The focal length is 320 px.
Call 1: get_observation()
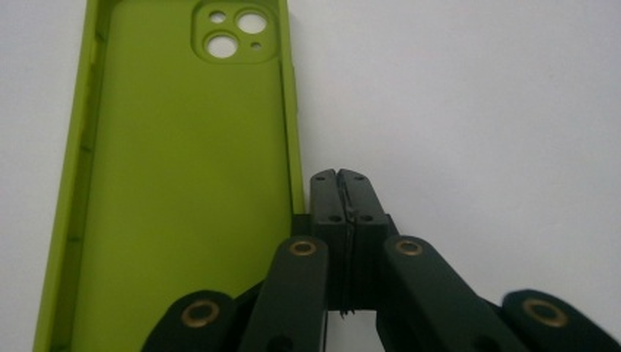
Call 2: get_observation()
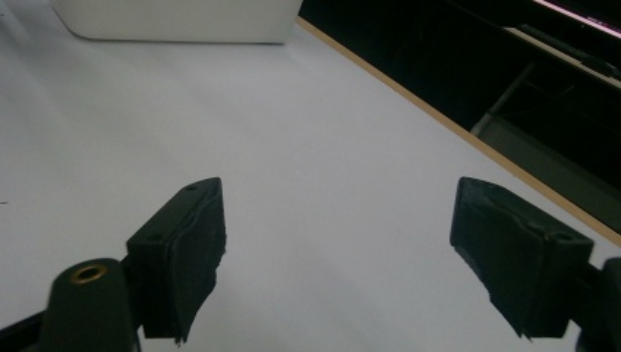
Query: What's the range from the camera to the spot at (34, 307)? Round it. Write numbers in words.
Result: Thirteen centimetres.
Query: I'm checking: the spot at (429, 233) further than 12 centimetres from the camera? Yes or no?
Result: Yes.
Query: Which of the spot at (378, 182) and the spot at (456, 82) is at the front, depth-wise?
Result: The spot at (378, 182).
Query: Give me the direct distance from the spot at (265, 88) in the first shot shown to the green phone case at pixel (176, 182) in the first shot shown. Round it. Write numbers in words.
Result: Five centimetres.
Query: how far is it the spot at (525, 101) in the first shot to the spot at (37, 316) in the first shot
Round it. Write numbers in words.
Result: Twenty centimetres.
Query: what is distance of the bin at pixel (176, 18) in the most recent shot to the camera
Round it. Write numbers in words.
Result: Thirty-three centimetres.
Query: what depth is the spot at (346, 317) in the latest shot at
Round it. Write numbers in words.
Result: Eighteen centimetres.
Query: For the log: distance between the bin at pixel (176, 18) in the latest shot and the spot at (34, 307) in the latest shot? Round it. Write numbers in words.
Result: Twenty-nine centimetres.
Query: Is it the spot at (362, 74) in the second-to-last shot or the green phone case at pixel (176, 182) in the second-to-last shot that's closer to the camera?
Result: The green phone case at pixel (176, 182) in the second-to-last shot.
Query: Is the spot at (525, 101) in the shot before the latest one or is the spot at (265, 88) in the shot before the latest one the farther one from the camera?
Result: The spot at (525, 101) in the shot before the latest one.
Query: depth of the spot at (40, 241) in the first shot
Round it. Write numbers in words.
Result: Ten centimetres.
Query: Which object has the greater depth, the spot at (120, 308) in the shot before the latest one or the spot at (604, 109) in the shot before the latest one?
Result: The spot at (604, 109) in the shot before the latest one.
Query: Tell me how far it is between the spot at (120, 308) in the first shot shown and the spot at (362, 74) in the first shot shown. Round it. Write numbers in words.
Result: Twelve centimetres.
